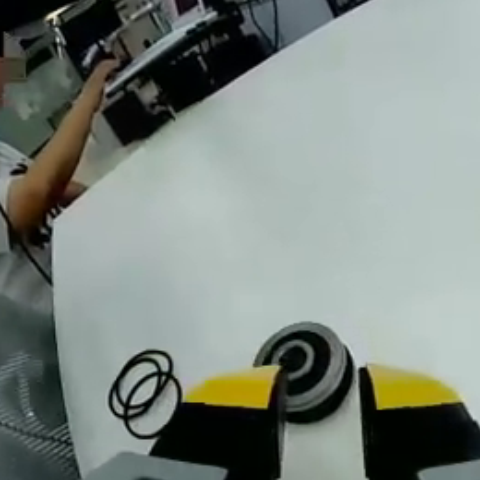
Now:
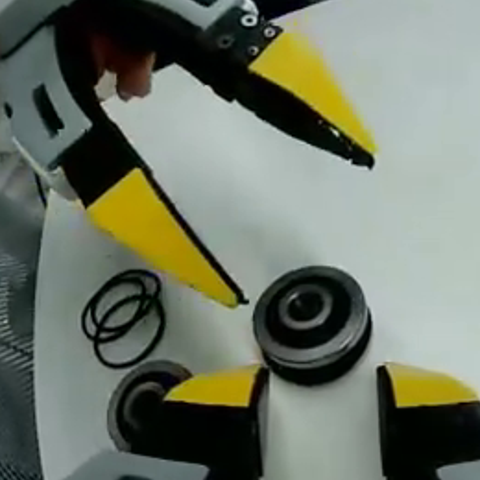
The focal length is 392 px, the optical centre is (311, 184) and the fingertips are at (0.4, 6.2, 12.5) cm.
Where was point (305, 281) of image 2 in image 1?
[291, 338]
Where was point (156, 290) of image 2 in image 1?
[169, 367]
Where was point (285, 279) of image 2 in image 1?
[274, 338]
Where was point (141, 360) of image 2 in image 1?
[166, 428]
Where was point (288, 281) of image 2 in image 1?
[277, 340]
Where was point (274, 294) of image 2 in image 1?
[266, 353]
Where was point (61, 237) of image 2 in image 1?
[73, 323]
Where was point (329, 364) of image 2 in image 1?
[316, 406]
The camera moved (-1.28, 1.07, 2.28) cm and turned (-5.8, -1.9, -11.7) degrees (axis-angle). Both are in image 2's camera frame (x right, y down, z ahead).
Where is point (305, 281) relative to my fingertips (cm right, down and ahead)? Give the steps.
Match in image 1: (291, 338)
Lens distortion: too large to triangulate
Depth by eye: about 13.9 cm
Right of the camera = (x - centre x) * depth / focal length = (305 - 311) * 13.9 / 392 = -0.2 cm
Down from the camera = (y - centre y) * depth / focal length = (281 - 184) * 13.9 / 392 = 3.4 cm
From the fingertips = (right, down, depth) - fingertips = (-0.2, 3.4, 13.9) - (0.4, 6.2, 12.5) = (-0.6, -2.8, 1.4) cm
Would the fingertips close on that exact spot? no
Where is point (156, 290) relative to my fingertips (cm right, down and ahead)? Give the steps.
Match in image 1: (169, 367)
Lens distortion: too large to triangulate
Depth by eye: about 17.8 cm
Right of the camera: about -7.7 cm
Down from the camera: about 5.3 cm
From the fingertips = (right, down, depth) - fingertips = (-7.7, 5.3, 17.8) - (0.4, 6.2, 12.5) = (-8.1, -0.9, 5.3) cm
Would the fingertips close on that exact spot? no
